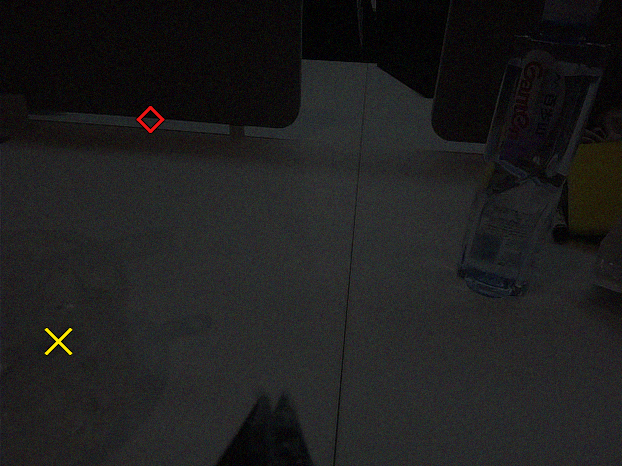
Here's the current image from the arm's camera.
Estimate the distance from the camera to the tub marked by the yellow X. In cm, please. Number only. 28.1
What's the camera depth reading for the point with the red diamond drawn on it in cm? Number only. 73.0
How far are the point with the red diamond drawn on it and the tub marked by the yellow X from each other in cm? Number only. 52.8
